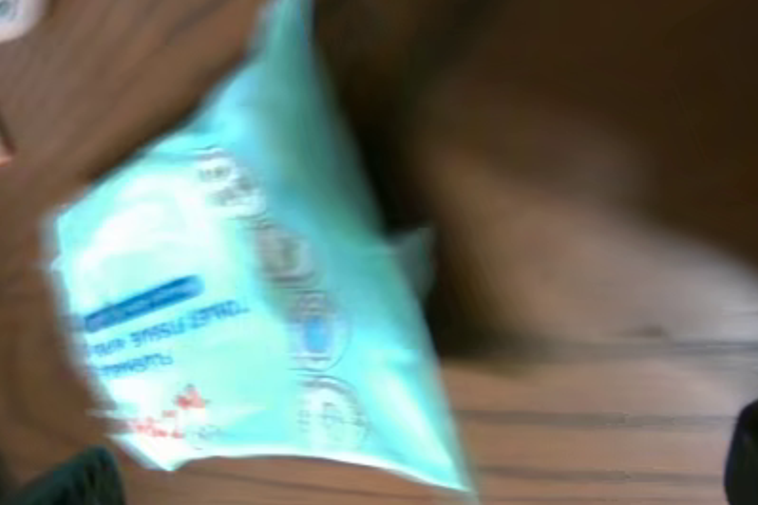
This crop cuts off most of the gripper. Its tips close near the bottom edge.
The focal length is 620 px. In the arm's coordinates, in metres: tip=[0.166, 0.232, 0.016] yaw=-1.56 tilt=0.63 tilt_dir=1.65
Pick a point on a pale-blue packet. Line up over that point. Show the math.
Pale-blue packet: at (238, 297)
Where the gripper would land: (509, 385)
Offset right in the image ≈ -0.050 m
Offset up in the image ≈ 0.013 m
Image right, in the arm's axes = (cos(yaw), sin(yaw)) = (cos(-1.56), sin(-1.56)) = (0.011, -1.000)
Image up, in the arm's axes = (-sin(yaw), cos(yaw)) = (1.000, 0.011)
Move = offset right × image right + offset up × image up = -0.050 × (0.011, -1.000) + 0.013 × (1.000, 0.011) = (0.012, 0.050) m
New position = tip + move = (0.166, 0.232) + (0.012, 0.050) = (0.178, 0.282) m
Length of the move = √(0.012² + 0.050²) = 0.051 m
Lined up before moving (within 0.02 m)? 0.051 ≥ 0.02, so no
